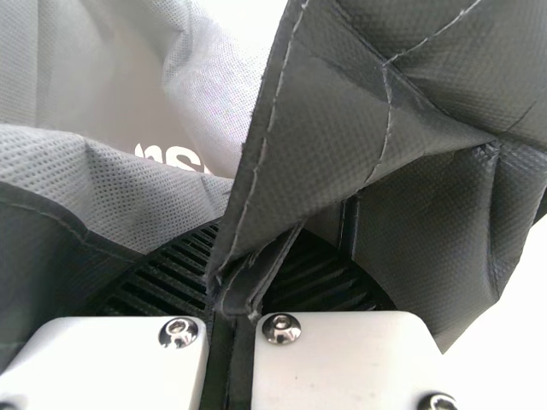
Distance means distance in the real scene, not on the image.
Operator: What's the length of the vector from the spot at [499, 391] to the spot at [532, 326]? Reply in plain English.
Robot: About 7.1 cm, straight-line.
Operator: What's the camera's distance to the spot at [499, 391]? Reply in plain English.
Robot: Close to 31.4 cm.
Operator: need distance the spot at [491, 390] to the spot at [503, 370]
Reply in plain English.
Robot: Somewhere around 2.7 cm.
Operator: what is distance of the spot at [507, 347] to the camera
Reply in plain English.
Robot: Looks like 33.2 cm.
